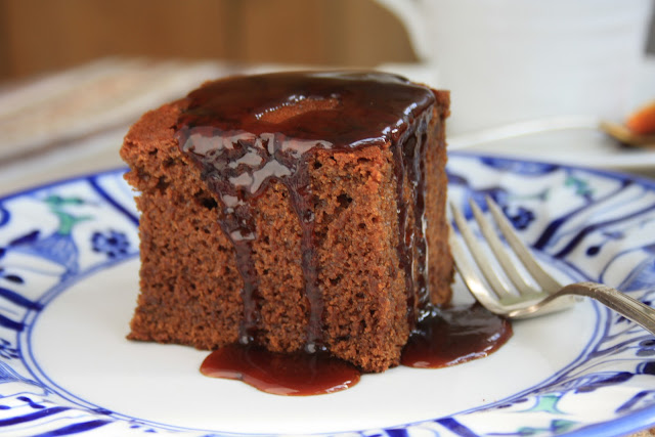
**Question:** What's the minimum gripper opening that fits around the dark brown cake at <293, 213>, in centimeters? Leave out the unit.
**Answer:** 6.6

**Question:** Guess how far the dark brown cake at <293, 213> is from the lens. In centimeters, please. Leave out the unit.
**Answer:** 27.5

